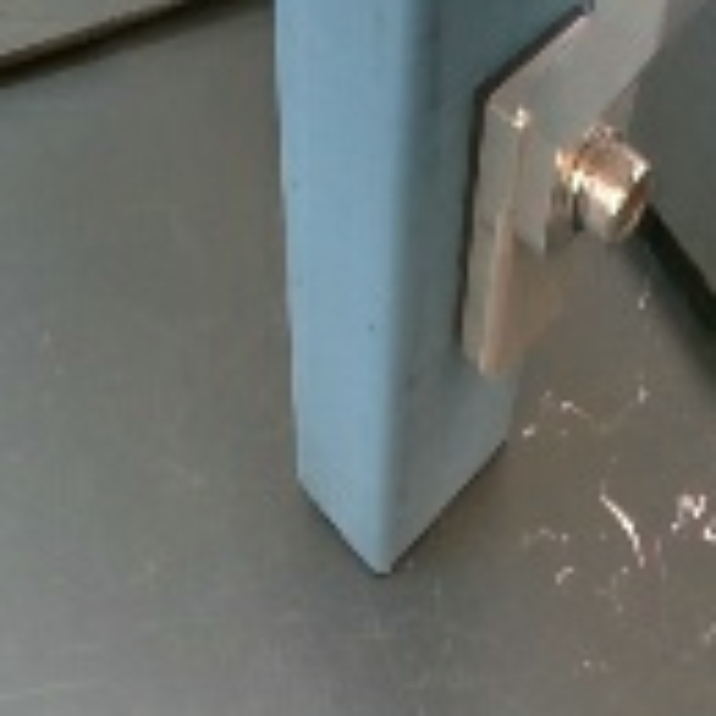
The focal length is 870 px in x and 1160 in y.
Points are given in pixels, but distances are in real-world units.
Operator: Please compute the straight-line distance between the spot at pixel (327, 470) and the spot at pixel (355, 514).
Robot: 0.3 inches
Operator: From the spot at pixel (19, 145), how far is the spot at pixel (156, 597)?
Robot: 5.0 inches
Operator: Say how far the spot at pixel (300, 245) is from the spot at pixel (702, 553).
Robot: 3.6 inches
